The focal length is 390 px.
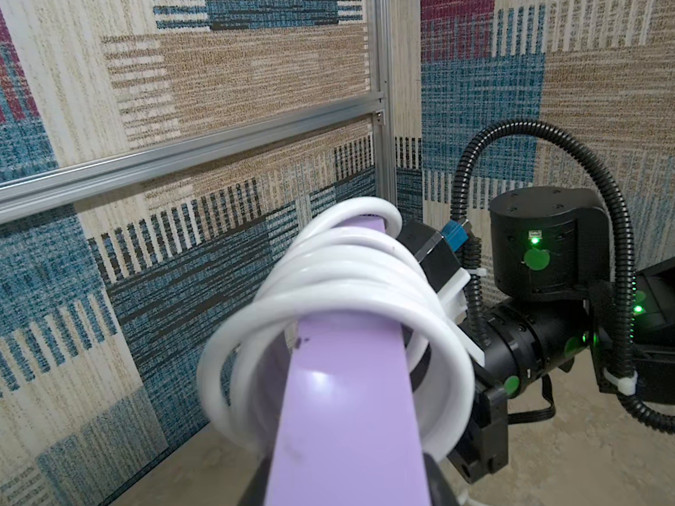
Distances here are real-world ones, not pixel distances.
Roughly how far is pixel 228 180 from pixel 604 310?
482 mm

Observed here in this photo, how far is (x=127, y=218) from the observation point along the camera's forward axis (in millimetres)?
469

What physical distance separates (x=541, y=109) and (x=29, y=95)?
65.7 cm

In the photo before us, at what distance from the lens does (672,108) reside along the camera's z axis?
1.640ft

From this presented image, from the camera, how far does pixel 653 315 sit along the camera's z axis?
24.4 centimetres

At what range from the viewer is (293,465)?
0.08 metres

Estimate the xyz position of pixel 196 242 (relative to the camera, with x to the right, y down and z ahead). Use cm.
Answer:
(-19.7, -1.4, 54.9)

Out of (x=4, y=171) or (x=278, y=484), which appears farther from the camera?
(x=4, y=171)

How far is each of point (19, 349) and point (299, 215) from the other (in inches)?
16.38

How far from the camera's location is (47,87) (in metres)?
0.38

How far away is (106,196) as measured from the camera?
17.50 inches

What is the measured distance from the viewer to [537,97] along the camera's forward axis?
599 mm

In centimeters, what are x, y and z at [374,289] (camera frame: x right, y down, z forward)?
(1.0, 1.0, 11.0)

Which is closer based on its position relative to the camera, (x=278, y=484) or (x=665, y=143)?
(x=278, y=484)

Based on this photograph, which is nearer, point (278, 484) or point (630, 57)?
point (278, 484)

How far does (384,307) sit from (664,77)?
61.3 cm

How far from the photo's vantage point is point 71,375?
0.45m
